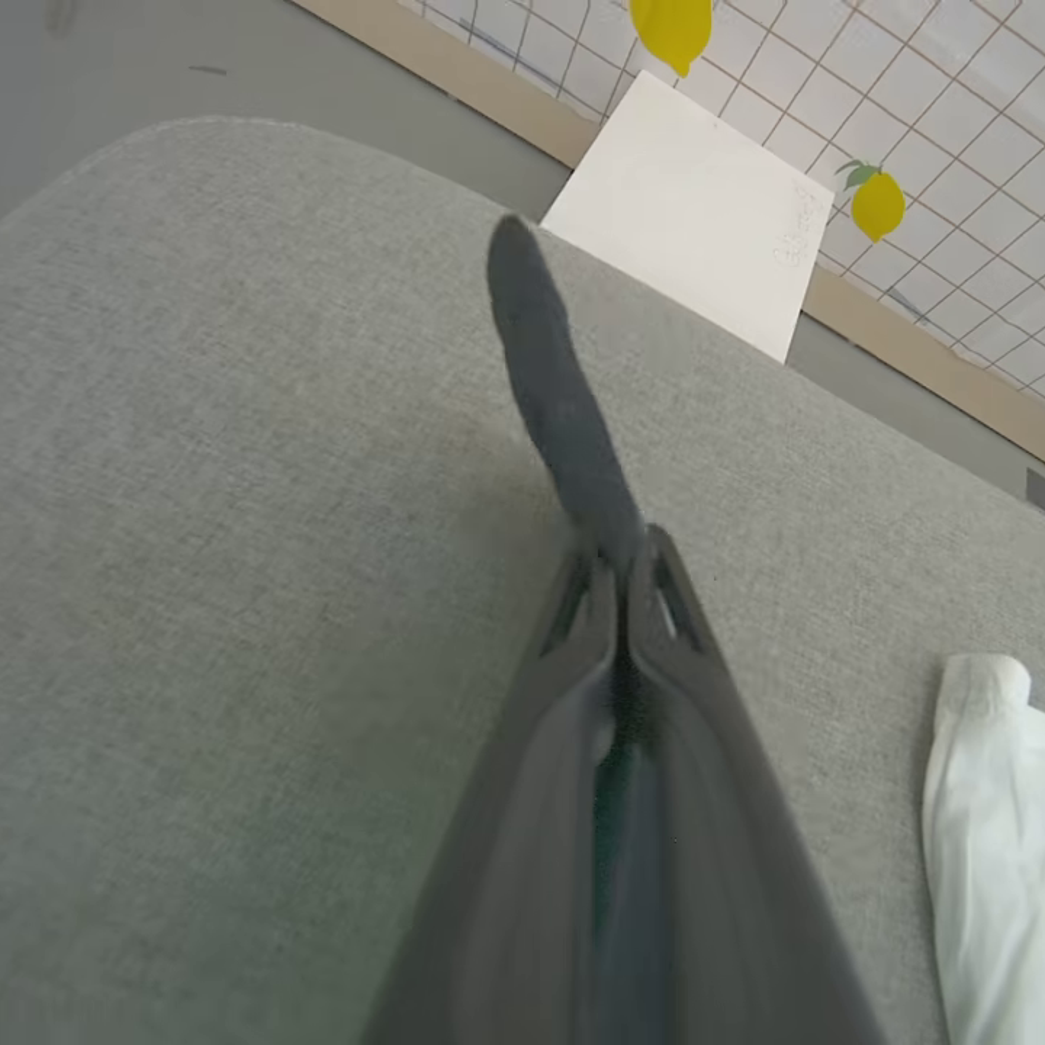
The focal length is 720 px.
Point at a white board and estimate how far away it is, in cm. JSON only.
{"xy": [693, 211], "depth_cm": 61.5}
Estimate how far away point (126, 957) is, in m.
0.138
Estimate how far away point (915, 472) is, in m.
0.272
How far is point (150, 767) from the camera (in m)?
0.153
